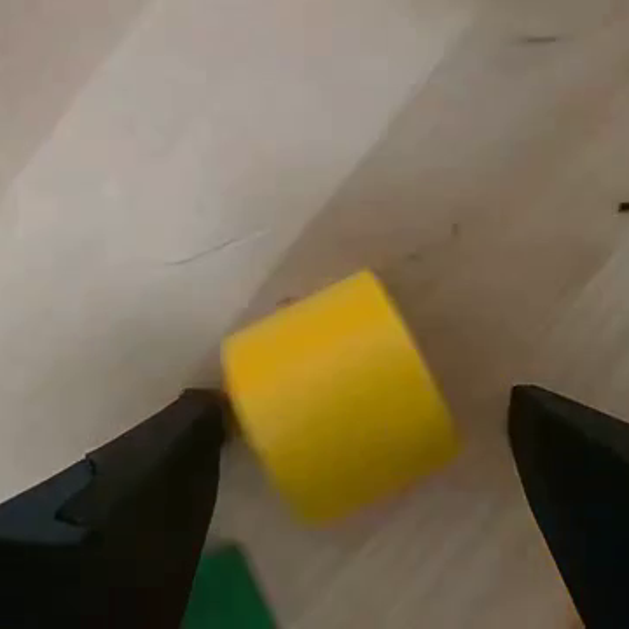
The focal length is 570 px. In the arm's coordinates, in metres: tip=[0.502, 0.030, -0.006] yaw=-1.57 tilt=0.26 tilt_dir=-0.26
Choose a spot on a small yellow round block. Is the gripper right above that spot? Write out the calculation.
Small yellow round block: at (339, 420)
Where the gripper would land: (361, 418)
Offset right in the image ≈ -0.008 m
Offset up in the image ≈ 0.007 m
Image right, in the arm's axes = (cos(yaw), sin(yaw)) = (cos(-1.57), sin(-1.57)) = (0.001, -1.000)
Image up, in the arm's axes = (-sin(yaw), cos(yaw)) = (1.000, 0.001)
Move = offset right × image right + offset up × image up = -0.008 × (0.001, -1.000) + 0.007 × (1.000, 0.001) = (0.007, 0.008) m
New position = tip + move = (0.502, 0.030) + (0.007, 0.008) = (0.509, 0.038) m
Length of the move = √(0.007² + 0.008²) = 0.011 m
Lined up (within 0.02 m)? 0.011 < 0.02, so yes
